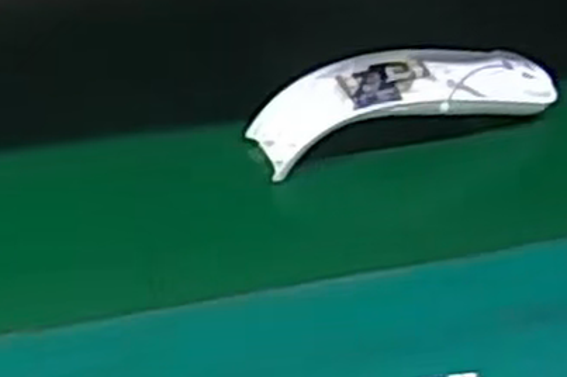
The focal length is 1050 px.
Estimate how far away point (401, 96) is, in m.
0.618
